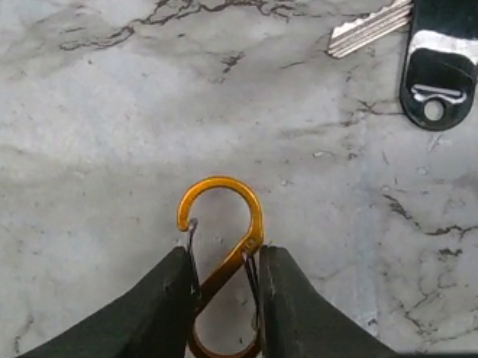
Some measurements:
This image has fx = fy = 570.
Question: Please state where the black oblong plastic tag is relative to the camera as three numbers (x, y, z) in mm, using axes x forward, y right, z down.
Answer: (164, 58, -53)

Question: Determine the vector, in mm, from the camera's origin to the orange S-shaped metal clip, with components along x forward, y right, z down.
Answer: (161, -1, 2)

